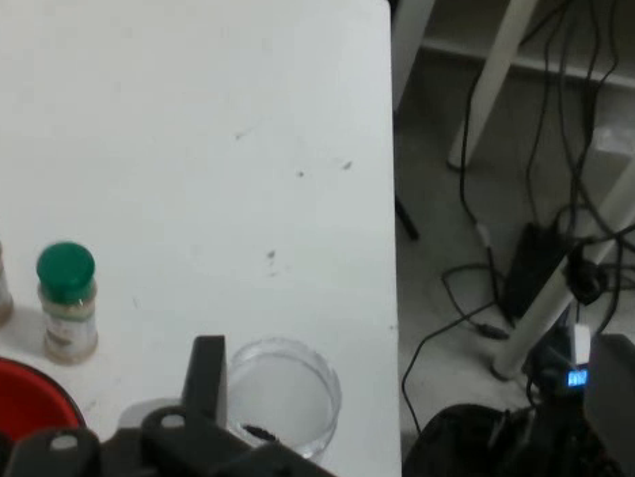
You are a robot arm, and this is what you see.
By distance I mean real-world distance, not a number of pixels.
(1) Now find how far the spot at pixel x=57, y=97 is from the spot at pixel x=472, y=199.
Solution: Looks like 36.6 in.
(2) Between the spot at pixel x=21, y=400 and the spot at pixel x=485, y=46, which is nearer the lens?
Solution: The spot at pixel x=21, y=400 is the nearer one.
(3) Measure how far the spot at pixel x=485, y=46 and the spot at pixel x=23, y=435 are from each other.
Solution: That's roughly 46.0 in.
